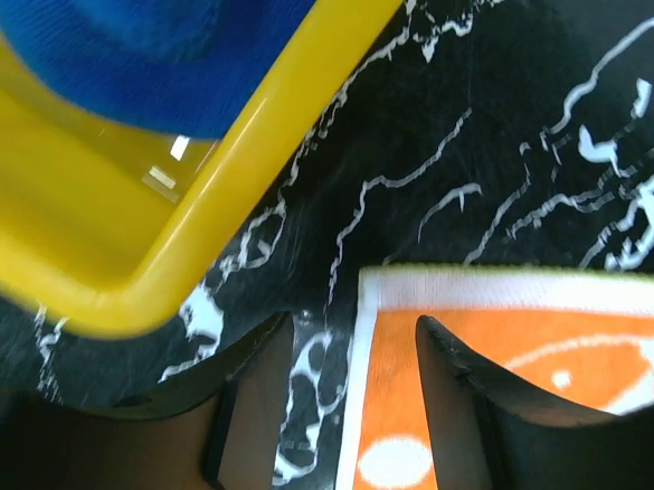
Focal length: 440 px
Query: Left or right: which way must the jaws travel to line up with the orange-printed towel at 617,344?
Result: Right.
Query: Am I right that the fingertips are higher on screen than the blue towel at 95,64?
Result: No.
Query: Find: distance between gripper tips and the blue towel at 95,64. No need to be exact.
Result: Around 11cm.
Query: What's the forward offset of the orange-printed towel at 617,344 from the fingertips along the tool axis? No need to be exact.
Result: Around 1cm.
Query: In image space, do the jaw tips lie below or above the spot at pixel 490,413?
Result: Above.
